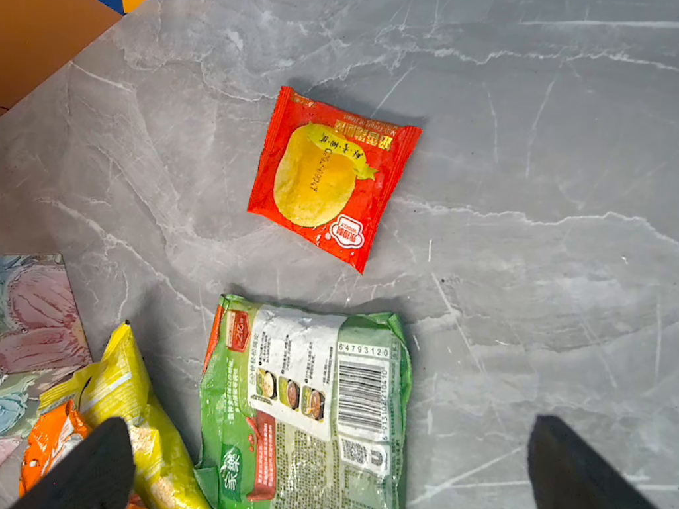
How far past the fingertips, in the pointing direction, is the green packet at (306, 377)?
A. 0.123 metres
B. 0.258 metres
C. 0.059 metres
A.

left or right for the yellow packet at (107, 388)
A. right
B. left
B.

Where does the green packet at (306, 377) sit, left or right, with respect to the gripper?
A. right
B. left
B.

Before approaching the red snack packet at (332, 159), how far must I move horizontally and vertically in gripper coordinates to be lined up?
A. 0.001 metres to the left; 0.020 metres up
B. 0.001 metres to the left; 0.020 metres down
B.

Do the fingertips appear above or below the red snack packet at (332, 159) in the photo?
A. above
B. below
B.

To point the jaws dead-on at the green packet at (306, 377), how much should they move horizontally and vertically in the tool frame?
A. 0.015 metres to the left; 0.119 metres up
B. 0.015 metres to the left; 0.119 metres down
B.

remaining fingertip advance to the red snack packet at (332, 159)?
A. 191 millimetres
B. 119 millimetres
A.

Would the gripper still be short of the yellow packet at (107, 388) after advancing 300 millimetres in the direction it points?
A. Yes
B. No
B.

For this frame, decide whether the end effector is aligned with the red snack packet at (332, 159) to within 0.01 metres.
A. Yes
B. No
B.

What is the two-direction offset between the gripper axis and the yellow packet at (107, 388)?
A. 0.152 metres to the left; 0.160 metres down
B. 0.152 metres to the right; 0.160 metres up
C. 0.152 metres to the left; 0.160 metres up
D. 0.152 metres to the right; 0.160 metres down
A.

